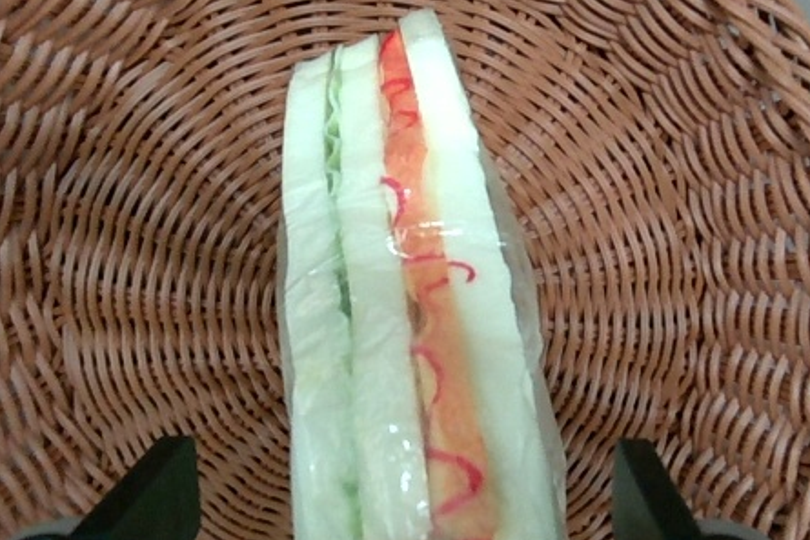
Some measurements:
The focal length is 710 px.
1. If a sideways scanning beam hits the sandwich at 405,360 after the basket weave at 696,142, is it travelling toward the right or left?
left
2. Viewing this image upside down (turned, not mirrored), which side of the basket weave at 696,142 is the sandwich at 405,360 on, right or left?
right
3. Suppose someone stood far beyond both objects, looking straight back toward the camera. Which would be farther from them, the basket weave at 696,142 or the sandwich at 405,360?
the sandwich
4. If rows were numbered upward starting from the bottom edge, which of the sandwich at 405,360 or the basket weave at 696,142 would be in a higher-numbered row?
the basket weave
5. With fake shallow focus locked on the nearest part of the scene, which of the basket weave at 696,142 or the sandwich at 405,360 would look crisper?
the sandwich
